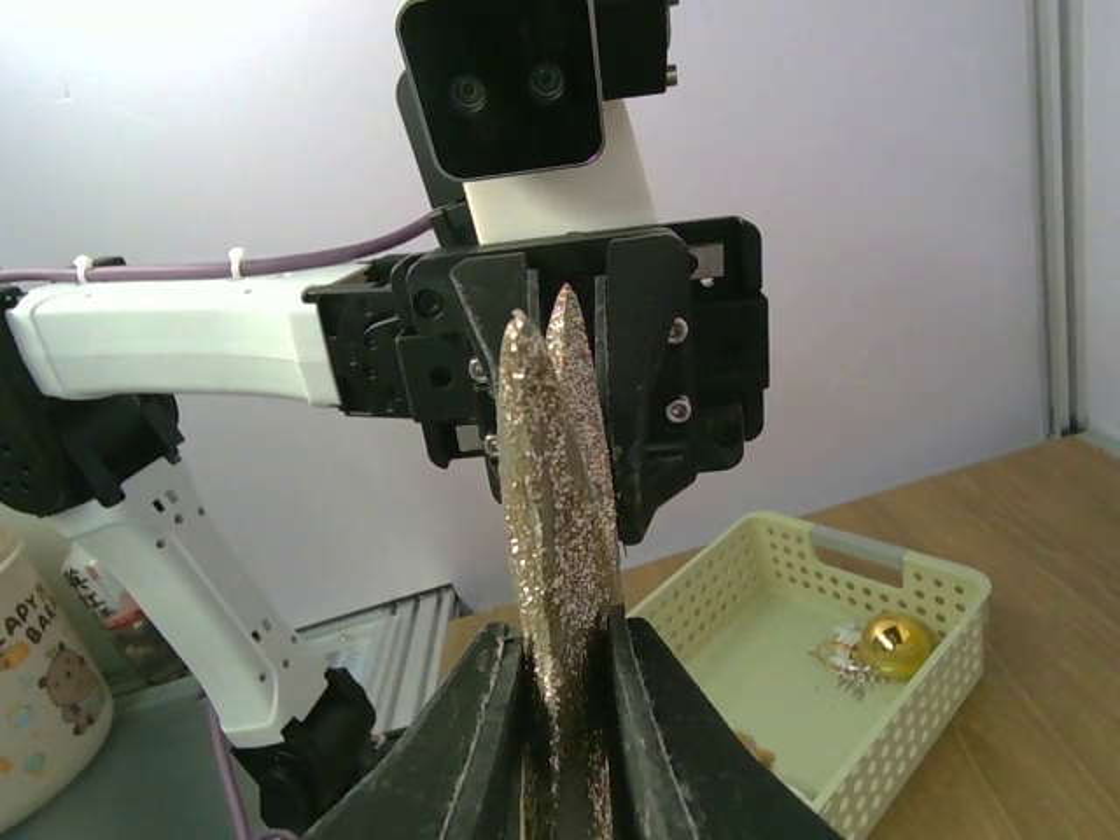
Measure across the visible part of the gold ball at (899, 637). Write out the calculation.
True size ~ 4.5 cm
Edges: (878, 669), (912, 618)
Size in the image = sqrt((912 - 878)**2 + (669 - 618)**2) = 61 px
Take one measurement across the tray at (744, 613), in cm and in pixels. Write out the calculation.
True size ~ 22.4 cm
Edges: (741, 522), (937, 737)
Size in the image = sqrt((937 - 741)**2 + (737 - 522)**2) = 291 px
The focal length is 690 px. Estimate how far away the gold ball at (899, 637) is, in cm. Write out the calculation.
Depth = focal length * true size / size in the image = 690 * 4.5 / 61 = 50.9 cm
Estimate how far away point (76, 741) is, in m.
0.703
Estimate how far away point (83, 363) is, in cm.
34.0
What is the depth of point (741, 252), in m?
0.187
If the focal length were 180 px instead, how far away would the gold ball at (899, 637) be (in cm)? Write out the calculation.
Depth = focal length * true size / size in the image = 180 * 4.5 / 61 = 13.3 cm
